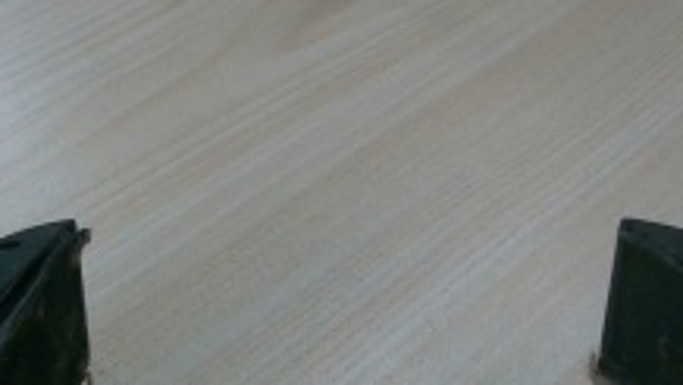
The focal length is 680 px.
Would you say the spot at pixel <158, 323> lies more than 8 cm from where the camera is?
yes

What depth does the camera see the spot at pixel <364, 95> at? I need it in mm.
Roughly 216 mm from the viewpoint.

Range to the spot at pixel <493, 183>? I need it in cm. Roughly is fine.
Approximately 19 cm.

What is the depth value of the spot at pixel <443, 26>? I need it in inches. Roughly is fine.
9 in, roughly.

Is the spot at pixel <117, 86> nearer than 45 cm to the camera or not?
yes

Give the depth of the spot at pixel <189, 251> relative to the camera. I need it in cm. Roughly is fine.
The camera is 18 cm from the spot at pixel <189, 251>.

